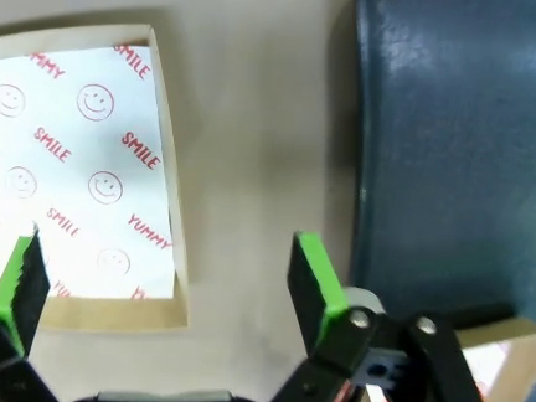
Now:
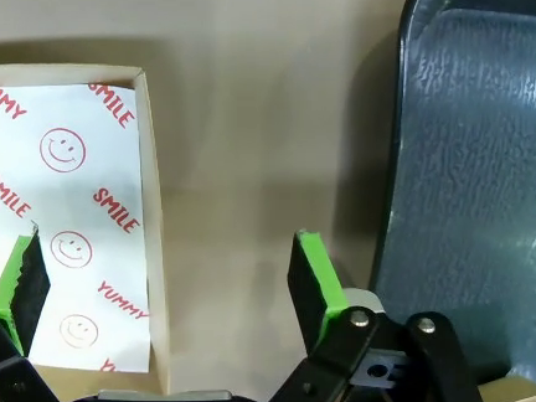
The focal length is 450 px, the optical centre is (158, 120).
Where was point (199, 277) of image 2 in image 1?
[212, 208]
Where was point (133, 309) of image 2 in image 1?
[158, 239]
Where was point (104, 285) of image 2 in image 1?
[134, 218]
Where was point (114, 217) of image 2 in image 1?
[139, 156]
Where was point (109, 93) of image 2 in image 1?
[130, 52]
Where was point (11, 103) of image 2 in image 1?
[52, 66]
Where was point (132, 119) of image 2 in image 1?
[148, 72]
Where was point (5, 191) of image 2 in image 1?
[50, 140]
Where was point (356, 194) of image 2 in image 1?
[342, 131]
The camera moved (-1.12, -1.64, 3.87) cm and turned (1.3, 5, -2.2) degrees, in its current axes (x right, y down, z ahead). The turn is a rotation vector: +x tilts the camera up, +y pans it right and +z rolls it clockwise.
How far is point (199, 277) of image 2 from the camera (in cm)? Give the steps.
Same point in image 1: (212, 208)
Lens distortion: too large to triangulate
Depth ≈ 18.0 cm
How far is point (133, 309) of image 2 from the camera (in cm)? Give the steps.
Same point in image 1: (158, 239)
Lens distortion: too large to triangulate
Depth ≈ 18.5 cm
